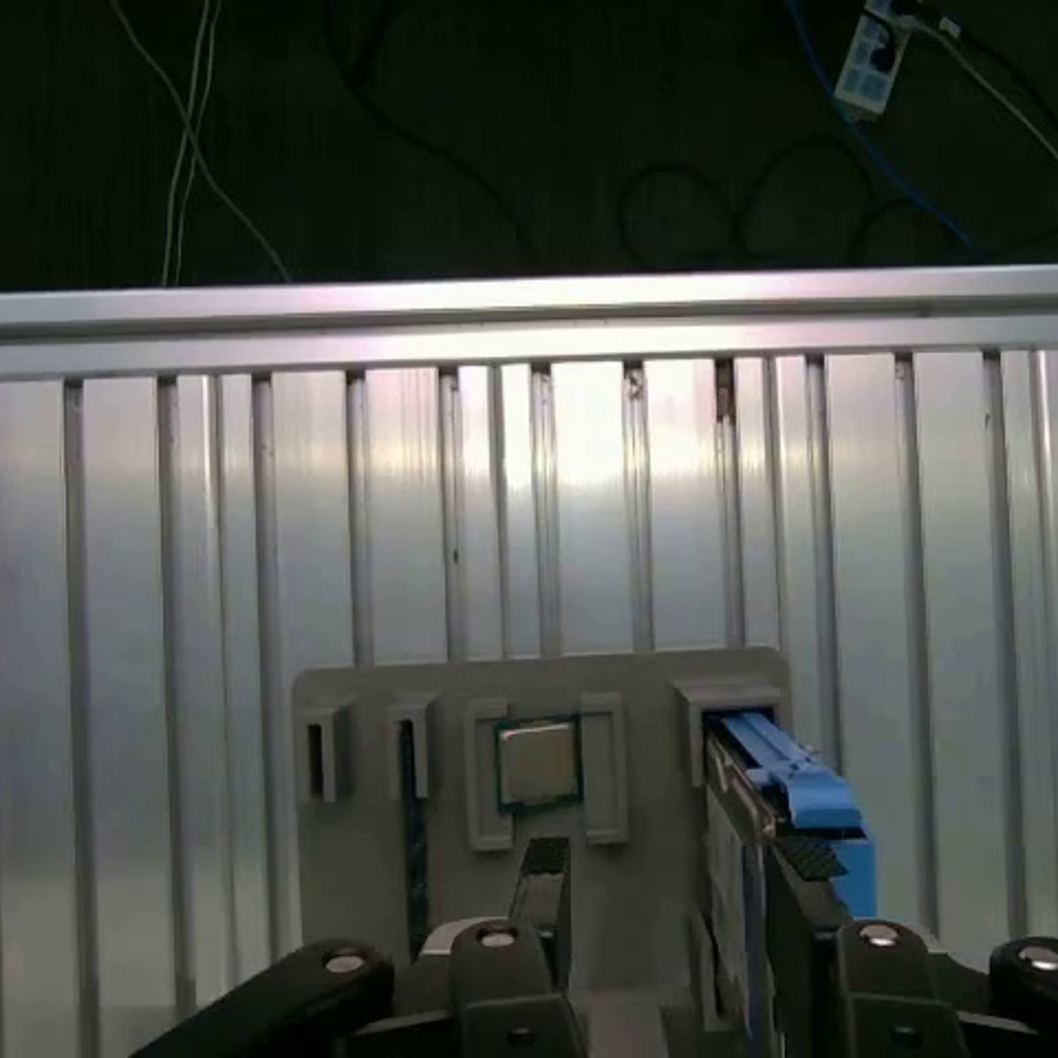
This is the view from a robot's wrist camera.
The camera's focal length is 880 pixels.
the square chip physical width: 0.032 metres
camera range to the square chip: 0.358 metres
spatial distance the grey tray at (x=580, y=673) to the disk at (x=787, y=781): 0.152 metres
